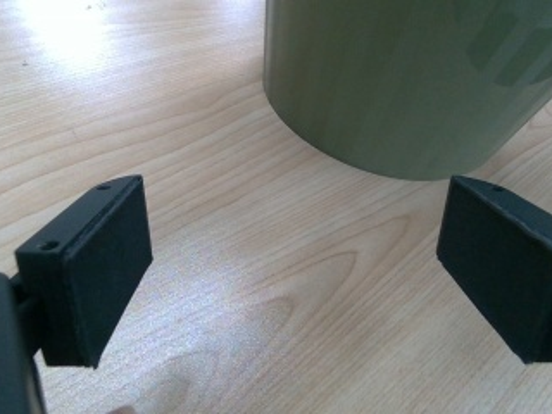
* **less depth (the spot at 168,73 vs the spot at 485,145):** spot at 485,145
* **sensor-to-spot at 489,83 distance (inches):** 6
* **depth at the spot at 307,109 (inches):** 8
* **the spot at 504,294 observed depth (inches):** 3
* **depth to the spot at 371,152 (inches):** 8
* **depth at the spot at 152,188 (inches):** 7
